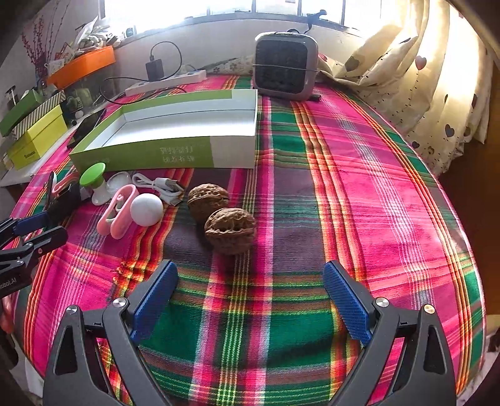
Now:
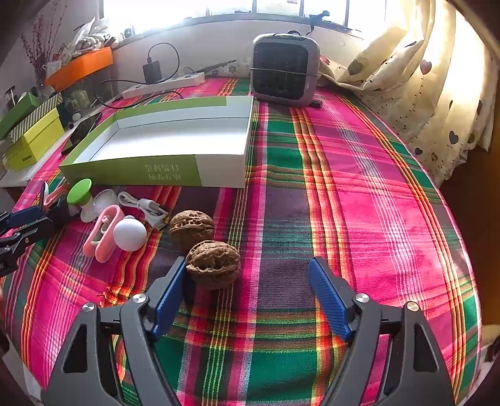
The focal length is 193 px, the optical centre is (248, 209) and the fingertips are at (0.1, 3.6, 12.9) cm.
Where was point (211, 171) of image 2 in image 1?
[224, 152]
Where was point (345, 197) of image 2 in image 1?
[346, 176]
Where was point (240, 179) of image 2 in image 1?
[251, 159]
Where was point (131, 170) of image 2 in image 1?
[144, 154]
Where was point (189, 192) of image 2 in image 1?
[202, 172]
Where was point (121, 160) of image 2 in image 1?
[135, 144]
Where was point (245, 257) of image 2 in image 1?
[258, 226]
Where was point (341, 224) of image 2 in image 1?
[344, 199]
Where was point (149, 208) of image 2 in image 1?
[165, 186]
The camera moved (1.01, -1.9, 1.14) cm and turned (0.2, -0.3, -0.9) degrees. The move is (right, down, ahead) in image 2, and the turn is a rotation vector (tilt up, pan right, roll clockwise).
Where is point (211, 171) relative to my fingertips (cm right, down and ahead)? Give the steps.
Match in image 1: (224, 152)
Lens distortion: small
Corrected for the turn = (224, 152) rotated by (-0.2, 0.3, 0.9) degrees = (226, 152)
Shift in y = 152 − 171 = -19 px
Pixels from centre = 152 − 209 = -57 px
Depth = (focal length × move down − pixels from centre × move ahead) ÷ shift = (193 × (-1.9) − (-57) × 1.14) ÷ (-19) = (-366.7 − (-64.98)) ÷ (-19) = -301.72 ÷ (-19) = 15.9 cm
Right of the camera ≈ -3.2 cm
Down from the camera ≈ -3.2 cm
From the fingertips = (right, down, depth) − fingertips = (-3.2, -3.2, 15.9) − (0.1, 3.6, 12.9) = (-3.3, -6.8, 3.0) cm
Is that point where the fingertips would close? no
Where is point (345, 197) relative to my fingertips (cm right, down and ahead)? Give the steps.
Match in image 1: (346, 176)
Lens distortion: too large to triangulate
Estimated depth ≈ 16.0 cm
Right of the camera ≈ 8.8 cm
Down from the camera ≈ -1.1 cm
From the fingertips = (right, down, depth) − fingertips = (8.8, -1.1, 16.0) − (0.1, 3.6, 12.9) = (8.7, -4.7, 3.1) cm
Is that point where the fingertips would close? no
